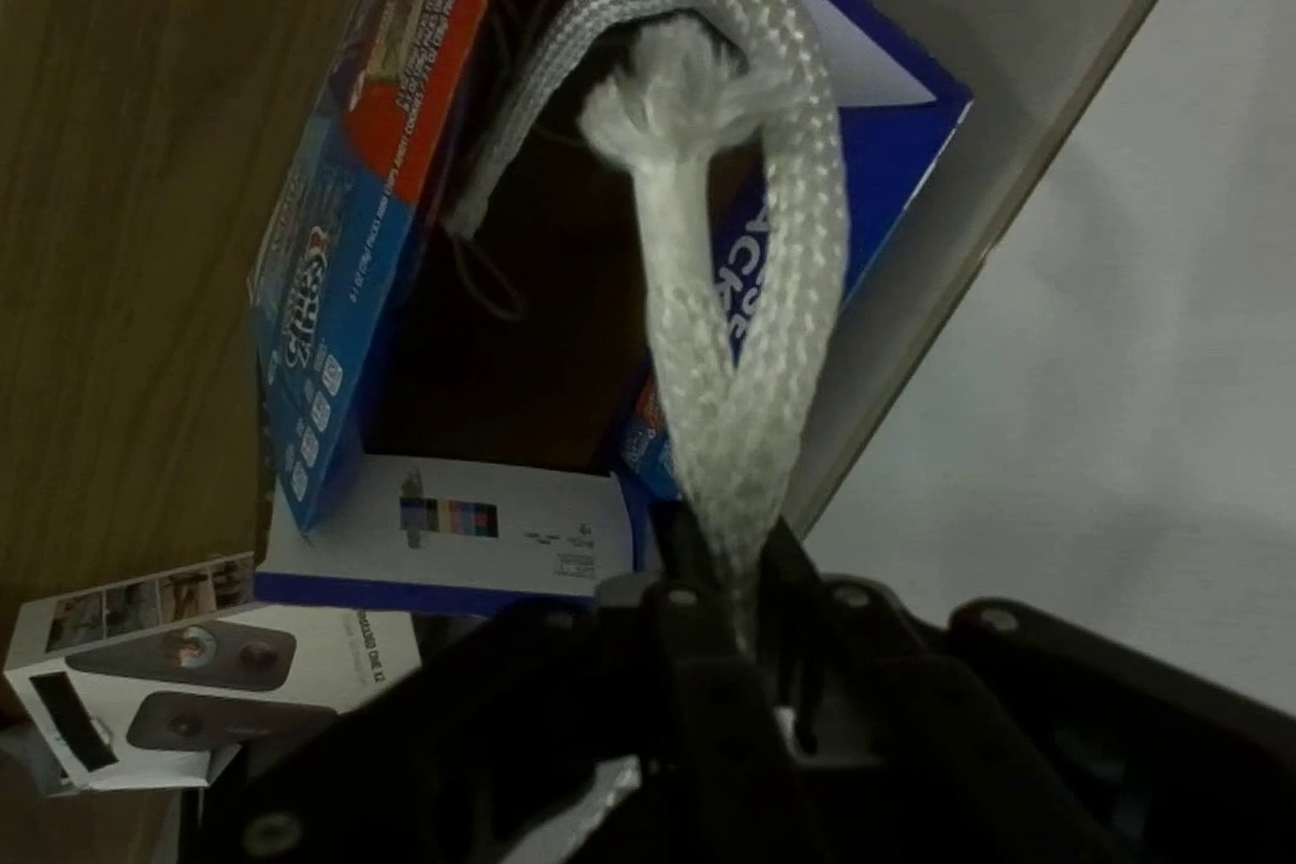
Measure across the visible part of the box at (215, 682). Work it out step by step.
Actual size ≈ 13.4 cm
Endpoints: (189, 566), (232, 753)
Apparent size = sqrt((232 - 189)^2 + (753 - 566)^2) = 192 px
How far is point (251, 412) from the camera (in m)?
0.533
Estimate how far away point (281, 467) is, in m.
0.330
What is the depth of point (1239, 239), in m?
0.253
